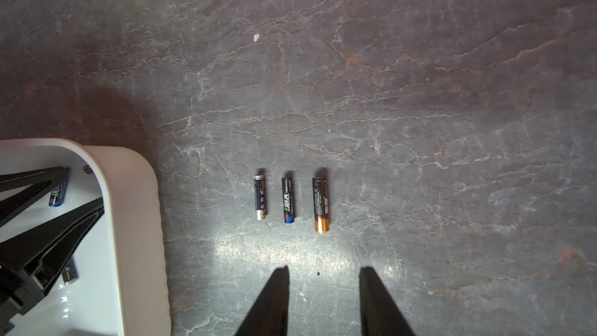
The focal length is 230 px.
From the fingertips, the distance to the blue-marked battery at column 58, row 193 comes to 13.0 inches.
